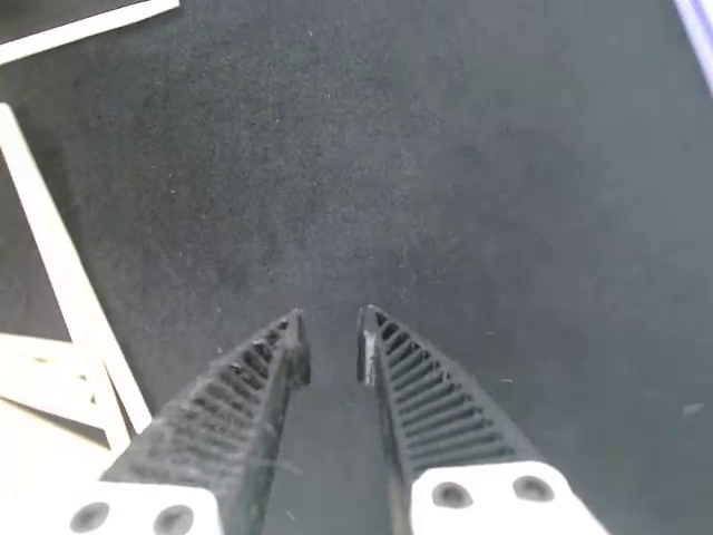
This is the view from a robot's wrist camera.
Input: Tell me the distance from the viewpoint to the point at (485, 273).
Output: The point at (485, 273) sits about 8.5 inches away.
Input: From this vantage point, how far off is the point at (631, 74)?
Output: 9.9 inches.
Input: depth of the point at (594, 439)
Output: Around 8.4 inches.
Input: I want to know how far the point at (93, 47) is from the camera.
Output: Looks like 7.7 inches.
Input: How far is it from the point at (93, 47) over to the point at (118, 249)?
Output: I get 3.2 inches.
